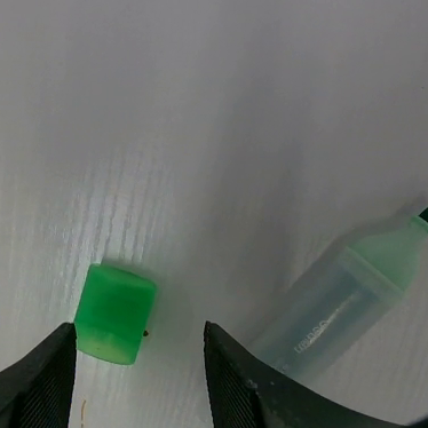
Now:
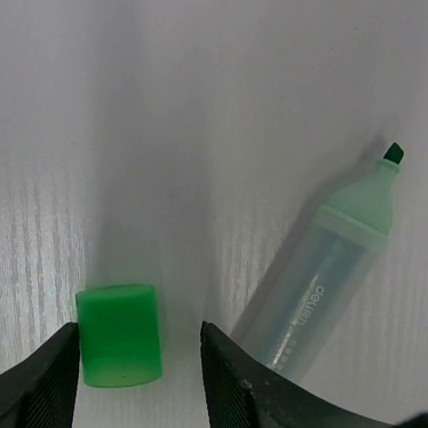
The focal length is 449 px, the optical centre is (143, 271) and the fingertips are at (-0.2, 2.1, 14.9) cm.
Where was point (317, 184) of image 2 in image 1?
[349, 226]
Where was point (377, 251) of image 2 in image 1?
[390, 302]
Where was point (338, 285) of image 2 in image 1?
[344, 325]
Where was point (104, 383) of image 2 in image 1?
[100, 355]
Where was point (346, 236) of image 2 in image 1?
[362, 281]
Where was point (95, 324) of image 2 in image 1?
[99, 298]
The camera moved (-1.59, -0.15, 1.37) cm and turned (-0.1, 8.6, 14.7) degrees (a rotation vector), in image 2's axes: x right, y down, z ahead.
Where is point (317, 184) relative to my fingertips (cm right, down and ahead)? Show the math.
In image 1: (349, 226)
Lens distortion: small
Corrected for the turn = (349, 226) rotated by (0.1, -8.6, -14.7) degrees = (256, 188)
Parallax in x = 256 − 317 = -61 px
Pixels from centre = 256 − 143 = 113 px
Depth = (focal length × move right − pixels from centre × move ahead) ÷ parallax = (449 × (-1.59) − 113 × 1.37) ÷ (-61) = (-713.91 − 154.81) ÷ (-61) = -868.72 ÷ (-61) = 14.2 cm
Right of the camera = (x − centre x) × depth ÷ focal length = (317 − 143) × 14.2 ÷ 449 = 5.5 cm
Down from the camera = (y − centre y) × depth ÷ focal length = (184 − 271) × 14.2 ÷ 449 = -2.8 cm
From the fingertips = (right, down, depth) − fingertips = (5.5, -2.8, 14.2) − (-0.2, 2.1, 14.9) = (5.7, -4.9, -0.7) cm
Between the fingers? no
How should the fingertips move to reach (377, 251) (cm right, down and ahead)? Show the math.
In image 1: (390, 302)
Lens distortion: small
Corrected for the turn = (390, 302) rotated by (0.1, -8.6, -14.7) degrees = (309, 248)
Parallax in x = 309 − 377 = -68 px
Pixels from centre = 309 − 143 = 166 px
Depth = (focal length × move right − pixels from centre × move ahead) ÷ parallax = (449 × (-1.59) − 166 × 1.37) ÷ (-68) = (-713.91 − 227.42) ÷ (-68) = -941.33 ÷ (-68) = 13.8 cm
Right of the camera = (x − centre x) × depth ÷ focal length = (377 − 143) × 13.8 ÷ 449 = 7.2 cm
Down from the camera = (y − centre y) × depth ÷ focal length = (251 − 271) × 13.8 ÷ 449 = -0.6 cm
From the fingertips = (right, down, depth) − fingertips = (7.2, -0.6, 13.8) − (-0.2, 2.1, 14.9) = (7.4, -2.7, -1.1) cm
Between the fingers? no
